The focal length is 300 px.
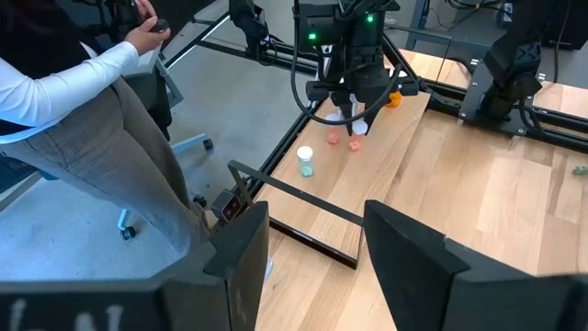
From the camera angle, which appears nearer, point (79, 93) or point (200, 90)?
point (79, 93)

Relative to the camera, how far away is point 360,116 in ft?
1.51

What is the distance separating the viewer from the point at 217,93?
2.13m

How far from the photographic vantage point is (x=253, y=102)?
6.652ft

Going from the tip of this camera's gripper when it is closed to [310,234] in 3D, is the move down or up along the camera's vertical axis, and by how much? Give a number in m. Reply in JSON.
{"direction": "down", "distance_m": 0.099}

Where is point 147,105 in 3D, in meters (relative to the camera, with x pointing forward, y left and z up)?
(1.082, 0.542, 0.212)

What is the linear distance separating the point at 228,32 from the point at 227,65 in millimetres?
490

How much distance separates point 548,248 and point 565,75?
2.03m

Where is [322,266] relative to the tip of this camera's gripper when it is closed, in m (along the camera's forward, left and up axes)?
(0.384, -0.037, -0.154)

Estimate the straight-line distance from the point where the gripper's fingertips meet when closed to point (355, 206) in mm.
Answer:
408

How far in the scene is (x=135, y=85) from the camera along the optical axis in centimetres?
113.6

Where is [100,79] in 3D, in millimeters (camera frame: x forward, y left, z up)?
(617, 410, 176)

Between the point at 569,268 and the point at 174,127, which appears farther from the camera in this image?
the point at 174,127

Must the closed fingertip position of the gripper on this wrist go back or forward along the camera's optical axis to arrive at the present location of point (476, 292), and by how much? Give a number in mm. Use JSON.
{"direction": "back", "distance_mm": 57}

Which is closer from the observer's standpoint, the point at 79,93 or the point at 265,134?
the point at 79,93

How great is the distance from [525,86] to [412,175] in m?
0.25

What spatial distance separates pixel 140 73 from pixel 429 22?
1.80 metres

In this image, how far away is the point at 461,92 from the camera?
66.5cm

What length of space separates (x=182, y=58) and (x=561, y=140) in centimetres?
253.8

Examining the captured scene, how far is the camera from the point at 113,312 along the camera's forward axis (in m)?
0.03

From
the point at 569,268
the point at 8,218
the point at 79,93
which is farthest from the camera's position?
the point at 8,218

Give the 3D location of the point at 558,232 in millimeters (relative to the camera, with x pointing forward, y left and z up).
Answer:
(483, -437, -115)

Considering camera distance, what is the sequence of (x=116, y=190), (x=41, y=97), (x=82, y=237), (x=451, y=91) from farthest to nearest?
(x=82, y=237) → (x=116, y=190) → (x=451, y=91) → (x=41, y=97)

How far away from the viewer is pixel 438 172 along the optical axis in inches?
22.55

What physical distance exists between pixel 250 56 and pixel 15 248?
5.573 feet

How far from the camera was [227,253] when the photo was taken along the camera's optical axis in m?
0.07

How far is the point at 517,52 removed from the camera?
0.49 metres
